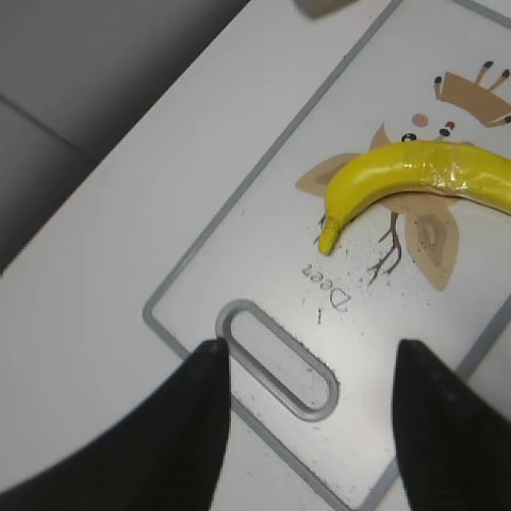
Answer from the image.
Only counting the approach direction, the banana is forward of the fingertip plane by 24.6 centimeters.
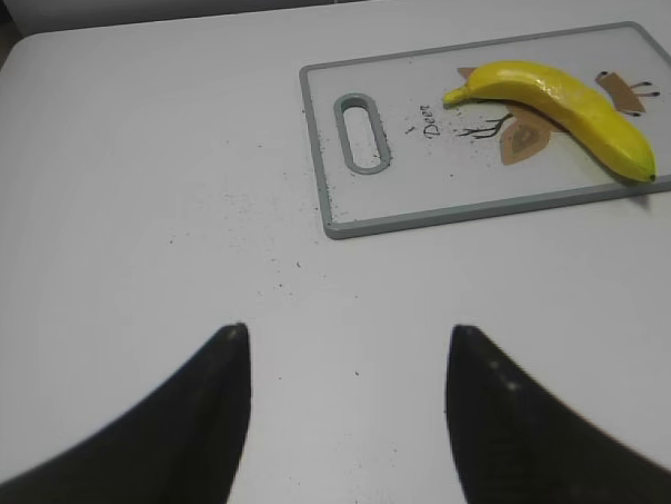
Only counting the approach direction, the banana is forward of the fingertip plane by 35.7 centimeters.
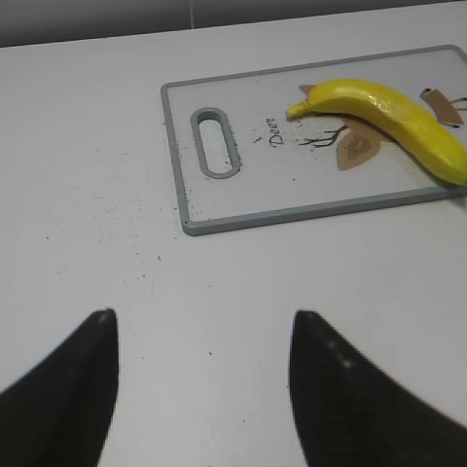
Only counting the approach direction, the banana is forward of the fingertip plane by 37.7 centimeters.
